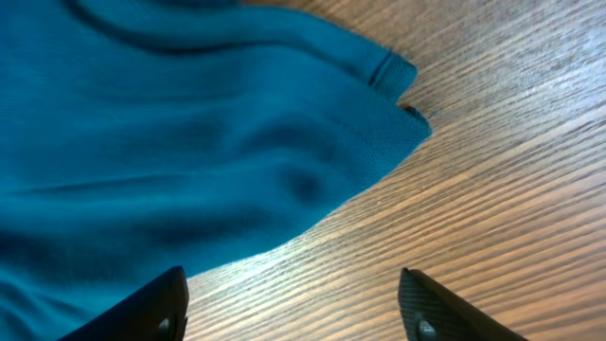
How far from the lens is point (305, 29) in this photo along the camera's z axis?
0.339 ft

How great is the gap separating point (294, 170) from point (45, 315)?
18.4 centimetres

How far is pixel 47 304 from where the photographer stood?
17.8cm

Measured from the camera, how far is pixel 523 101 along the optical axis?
4.57 inches

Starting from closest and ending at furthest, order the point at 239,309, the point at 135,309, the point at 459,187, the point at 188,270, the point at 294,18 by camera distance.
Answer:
the point at 135,309 < the point at 294,18 < the point at 459,187 < the point at 188,270 < the point at 239,309

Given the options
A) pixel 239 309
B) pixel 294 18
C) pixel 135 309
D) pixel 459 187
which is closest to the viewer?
pixel 135 309

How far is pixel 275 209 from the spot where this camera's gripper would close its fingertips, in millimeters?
51

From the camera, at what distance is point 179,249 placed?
155mm

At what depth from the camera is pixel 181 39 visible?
0.353 feet

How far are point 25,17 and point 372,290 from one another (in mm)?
194

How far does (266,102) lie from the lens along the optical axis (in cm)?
11.6

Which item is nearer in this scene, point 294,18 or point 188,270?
point 294,18

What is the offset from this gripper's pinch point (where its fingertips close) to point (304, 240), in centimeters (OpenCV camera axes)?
(0.2, 0.1, 6.1)

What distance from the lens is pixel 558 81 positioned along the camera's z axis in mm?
112

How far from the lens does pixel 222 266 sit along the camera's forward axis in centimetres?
16.7

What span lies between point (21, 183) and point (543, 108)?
226mm

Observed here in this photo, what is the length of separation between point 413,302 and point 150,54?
0.120 m

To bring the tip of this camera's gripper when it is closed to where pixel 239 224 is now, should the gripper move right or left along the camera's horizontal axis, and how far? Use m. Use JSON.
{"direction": "left", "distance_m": 0.029}

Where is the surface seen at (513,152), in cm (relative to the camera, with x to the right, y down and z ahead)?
(8.9, -0.7, 12.7)

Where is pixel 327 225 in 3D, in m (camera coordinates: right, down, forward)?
(0.013, 0.027, 0.150)

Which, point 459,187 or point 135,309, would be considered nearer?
point 135,309

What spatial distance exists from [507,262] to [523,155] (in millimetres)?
65

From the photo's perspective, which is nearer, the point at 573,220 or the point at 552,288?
the point at 573,220

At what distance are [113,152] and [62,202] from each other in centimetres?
4.4

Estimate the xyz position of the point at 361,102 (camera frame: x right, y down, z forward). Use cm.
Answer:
(2.3, -2.5, 11.5)

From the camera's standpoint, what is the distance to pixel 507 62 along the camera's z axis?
0.358 feet

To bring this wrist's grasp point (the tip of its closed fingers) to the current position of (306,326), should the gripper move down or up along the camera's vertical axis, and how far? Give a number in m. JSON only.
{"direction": "down", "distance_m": 0.064}
